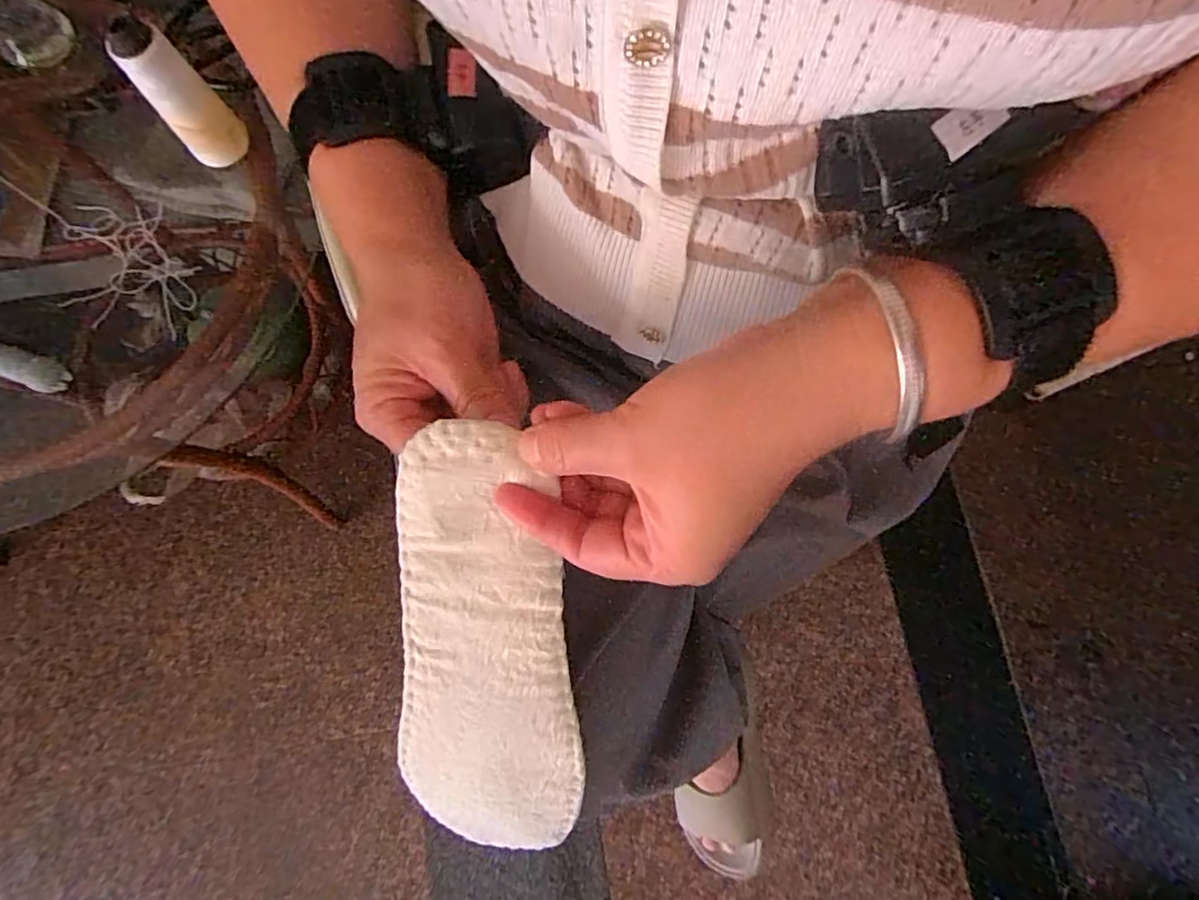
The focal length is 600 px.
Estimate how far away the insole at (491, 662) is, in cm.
25.5
